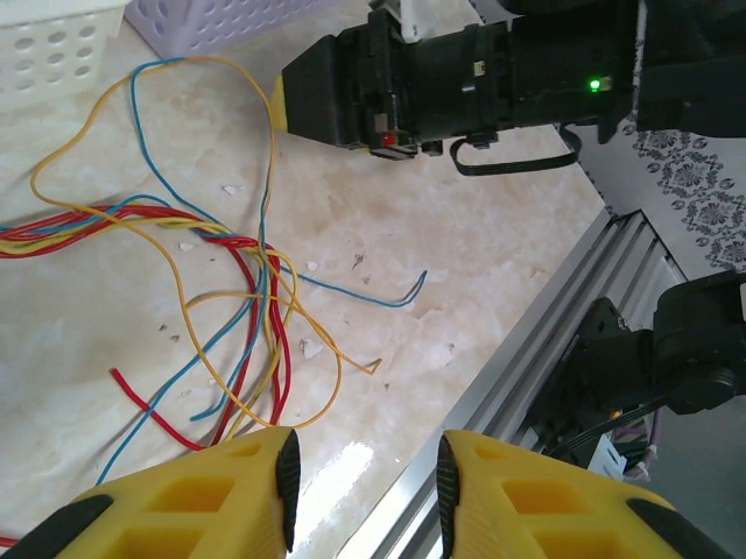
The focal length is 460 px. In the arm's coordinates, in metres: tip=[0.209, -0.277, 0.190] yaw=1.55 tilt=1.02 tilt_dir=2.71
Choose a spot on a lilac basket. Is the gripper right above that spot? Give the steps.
Lilac basket: at (180, 28)
Spot straight below the gripper: (174, 477)
Error right in the image ≈ -0.052 m
Error up in the image ≈ 0.245 m
Image right, in the arm's axes = (cos(yaw), sin(yaw)) = (cos(1.55), sin(1.55)) = (0.021, 1.000)
Image up, in the arm's axes = (-sin(yaw), cos(yaw)) = (-1.000, 0.021)
Move = error right × image right + error up × image up = -0.052 × (0.021, 1.000) + 0.245 × (-1.000, 0.021) = (-0.246, -0.047) m
Target = tip + move = (0.209, -0.277) + (-0.246, -0.047) = (-0.037, -0.324) m
Length of the move = √((-0.246)² + (-0.047)²) = 0.250 m
Lined up (within 0.02 m)? 0.250 ≥ 0.02, so no
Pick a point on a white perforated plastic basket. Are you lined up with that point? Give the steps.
White perforated plastic basket: at (53, 40)
Spot straight below the gripper: (174, 477)
Error right in the image ≈ -0.100 m
Error up in the image ≈ 0.179 m
Image right, in the arm's axes = (cos(yaw), sin(yaw)) = (cos(1.55), sin(1.55)) = (0.021, 1.000)
Image up, in the arm's axes = (-sin(yaw), cos(yaw)) = (-1.000, 0.021)
Move = error right × image right + error up × image up = -0.100 × (0.021, 1.000) + 0.179 × (-1.000, 0.021) = (-0.181, -0.096) m
Target = tip + move = (0.209, -0.277) + (-0.181, -0.096) = (0.028, -0.373) m
Length of the move = √((-0.181)² + (-0.096)²) = 0.205 m
Lined up (within 0.02 m)? 0.205 ≥ 0.02, so no
